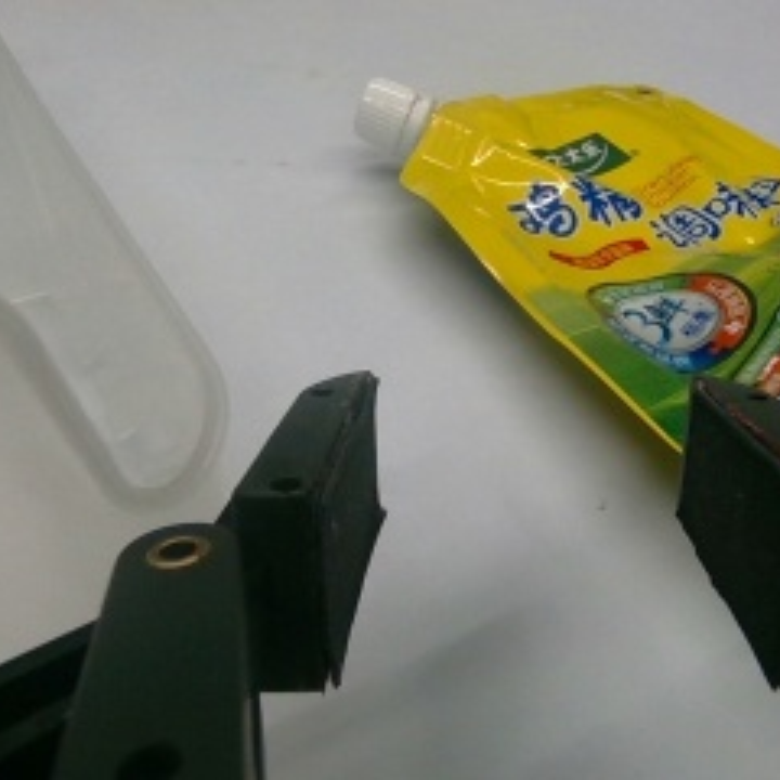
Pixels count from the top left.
the white screw cap at (x=394, y=105) how wide
Measure in inches.
Answer:
0.8 inches
Give me the depth of the white screw cap at (x=394, y=105). Measure in inches.
Answer:
8.4 inches
